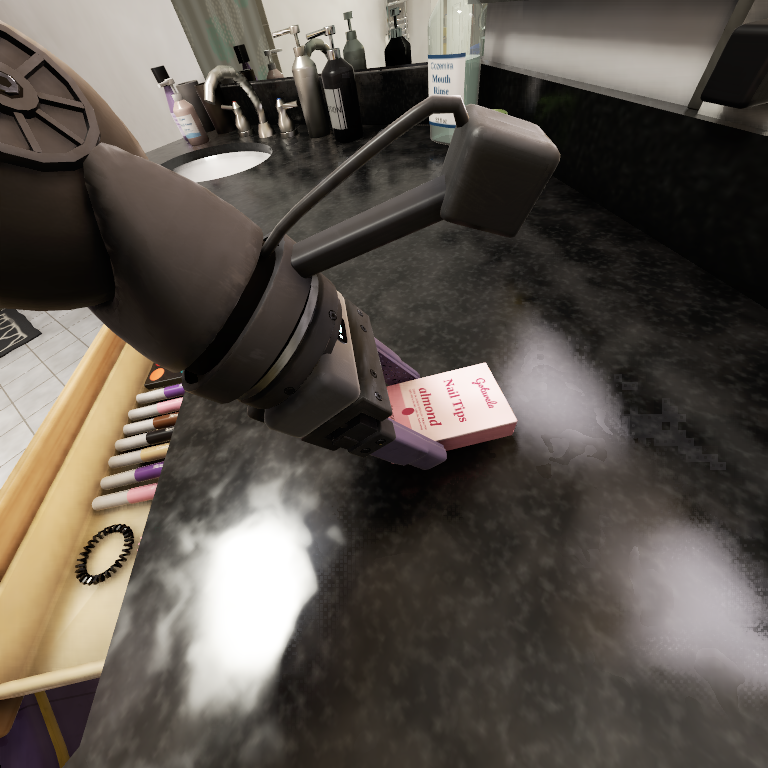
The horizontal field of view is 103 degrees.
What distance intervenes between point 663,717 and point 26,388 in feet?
8.05

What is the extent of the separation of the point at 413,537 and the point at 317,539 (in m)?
0.06

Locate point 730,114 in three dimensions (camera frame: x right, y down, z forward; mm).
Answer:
(294, -229, 257)

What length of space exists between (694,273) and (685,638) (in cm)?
31.6

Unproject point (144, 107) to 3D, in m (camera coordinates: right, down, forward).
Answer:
(-1.056, -1.219, 1.334)

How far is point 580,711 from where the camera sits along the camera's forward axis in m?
0.14

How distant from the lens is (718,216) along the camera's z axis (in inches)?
10.79

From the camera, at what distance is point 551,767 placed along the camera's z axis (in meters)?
0.13

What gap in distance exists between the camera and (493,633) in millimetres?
156

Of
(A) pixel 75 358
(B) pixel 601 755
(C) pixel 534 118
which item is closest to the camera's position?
(B) pixel 601 755

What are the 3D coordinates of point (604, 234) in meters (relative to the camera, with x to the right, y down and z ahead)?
(0.259, -0.176, 0.355)

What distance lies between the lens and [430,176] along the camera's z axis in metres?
0.54

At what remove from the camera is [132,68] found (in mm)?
1206

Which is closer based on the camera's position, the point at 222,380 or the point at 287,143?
the point at 222,380

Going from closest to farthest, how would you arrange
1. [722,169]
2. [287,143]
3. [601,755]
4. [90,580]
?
[601,755] → [722,169] → [90,580] → [287,143]

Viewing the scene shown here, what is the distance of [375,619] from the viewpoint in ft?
0.55

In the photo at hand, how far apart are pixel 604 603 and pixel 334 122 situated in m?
0.96

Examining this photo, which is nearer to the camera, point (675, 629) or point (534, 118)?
point (675, 629)

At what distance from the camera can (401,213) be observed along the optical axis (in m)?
0.09

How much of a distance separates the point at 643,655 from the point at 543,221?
42.9 centimetres

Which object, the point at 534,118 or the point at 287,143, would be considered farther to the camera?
the point at 287,143

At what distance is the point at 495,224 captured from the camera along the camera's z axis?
0.279 feet

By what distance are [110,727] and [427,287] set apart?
39.0 cm
